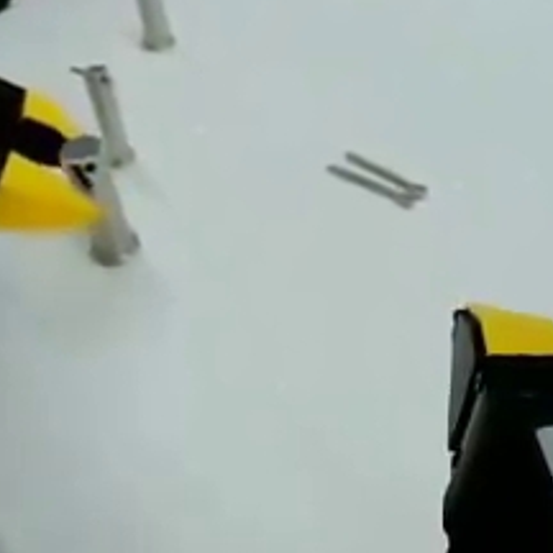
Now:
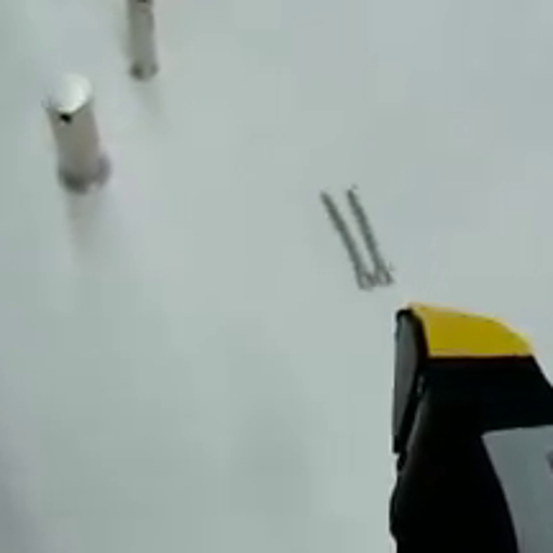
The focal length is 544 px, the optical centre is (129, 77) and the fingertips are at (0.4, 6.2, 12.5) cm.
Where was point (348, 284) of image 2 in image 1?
[386, 210]
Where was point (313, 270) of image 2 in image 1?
[350, 218]
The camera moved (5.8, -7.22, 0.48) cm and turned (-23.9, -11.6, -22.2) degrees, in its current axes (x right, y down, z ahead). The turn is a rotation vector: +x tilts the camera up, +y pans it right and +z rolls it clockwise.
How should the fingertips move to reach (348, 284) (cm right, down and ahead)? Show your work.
Match in image 1: (386, 210)
Lens distortion: large, but it has little effect on this depth
Corrected for the turn = (386, 210) rotated by (23.9, 11.6, 22.2) degrees = (484, 102)
Parallax in y = 102 - 284 = -182 px
Pixels from centre = 102 - 77 = 25 px
Depth = (focal length * move down - pixels from centre * move ahead) / parallax = (544 * (-7.22) - 25 * 0.48) / (-182) = (-3927.68 - 12) / (-182) = -3939.68 / (-182) = 21.6 cm
Right of the camera ~ 9.7 cm
Down from the camera ~ 9.3 cm
From the fingertips = (right, down, depth) - fingertips = (9.7, 9.3, 21.6) - (0.4, 6.2, 12.5) = (9.3, 3.1, 9.1) cm
Would the fingertips close on that exact spot? no
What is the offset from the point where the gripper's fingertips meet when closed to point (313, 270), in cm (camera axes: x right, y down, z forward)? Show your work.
Match in image 1: (350, 218)
Lens distortion: large, but it has little effect on this depth
Corrected for the turn = (350, 218) rotated by (23.9, 11.6, 22.2) degrees = (442, 93)
Parallax in y = 93 - 270 = -177 px
Pixels from centre = 93 - 77 = 16 px
Depth = (focal length * move down - pixels from centre * move ahead) / parallax = (544 * (-7.22) - 16 * 0.48) / (-177) = (-3927.68 - 7.68) / (-177) = -3935.36 / (-177) = 22.2 cm
Right of the camera ~ 8.2 cm
Down from the camera ~ 8.6 cm
From the fingertips = (right, down, depth) - fingertips = (8.2, 8.6, 22.2) - (0.4, 6.2, 12.5) = (7.8, 2.4, 9.7) cm
Would the fingertips close on that exact spot? no
